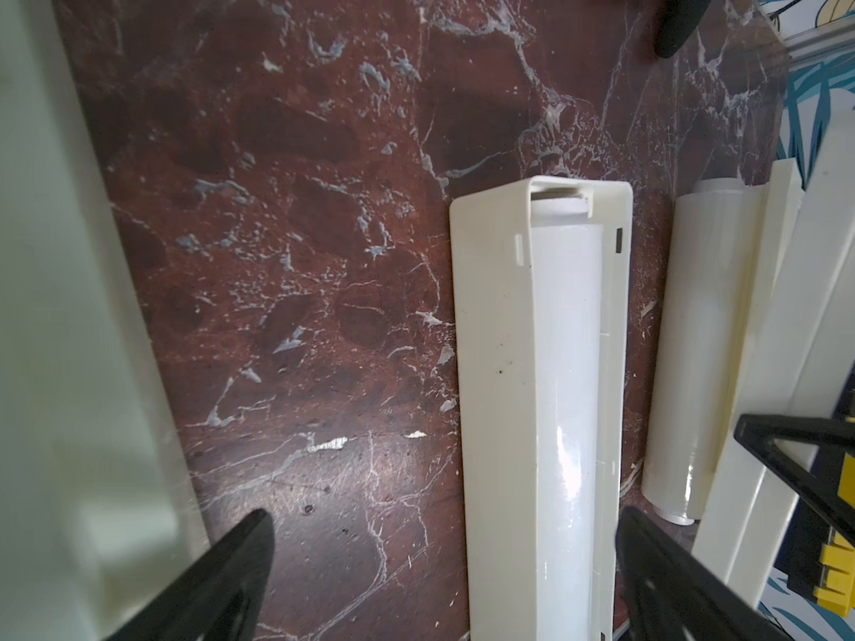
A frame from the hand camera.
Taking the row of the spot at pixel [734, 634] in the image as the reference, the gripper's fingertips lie above it.
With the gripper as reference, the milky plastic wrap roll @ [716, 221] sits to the right.
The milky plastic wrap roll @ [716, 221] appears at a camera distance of 334mm.
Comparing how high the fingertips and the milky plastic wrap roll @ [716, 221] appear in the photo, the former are lower.
